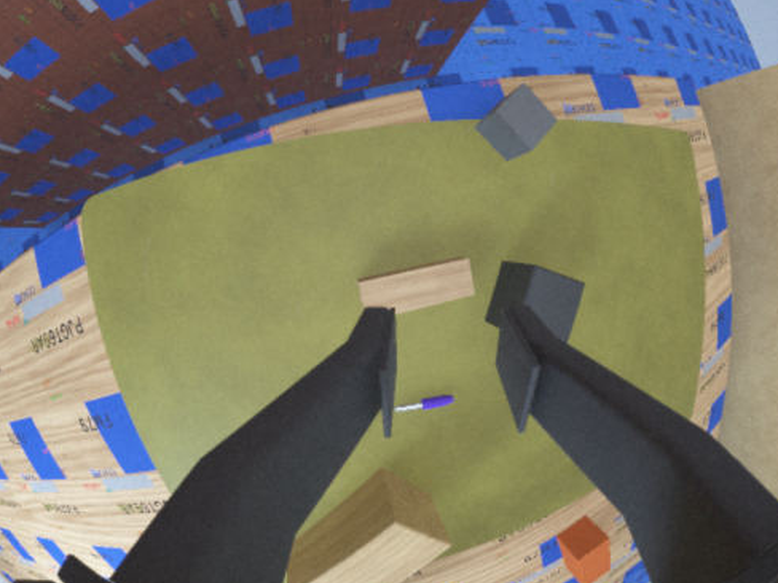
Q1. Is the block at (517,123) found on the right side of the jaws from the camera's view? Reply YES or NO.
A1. YES

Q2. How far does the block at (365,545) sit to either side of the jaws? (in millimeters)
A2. That's 41 mm left.

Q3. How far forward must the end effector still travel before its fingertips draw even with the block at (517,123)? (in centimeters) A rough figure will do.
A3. I'd say 10 cm.

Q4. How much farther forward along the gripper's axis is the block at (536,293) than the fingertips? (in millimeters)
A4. About 68 mm.

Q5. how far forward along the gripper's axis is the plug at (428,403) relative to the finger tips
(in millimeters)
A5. I'd say 69 mm.

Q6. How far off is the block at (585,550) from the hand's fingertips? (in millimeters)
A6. I'd put it at 338 mm.

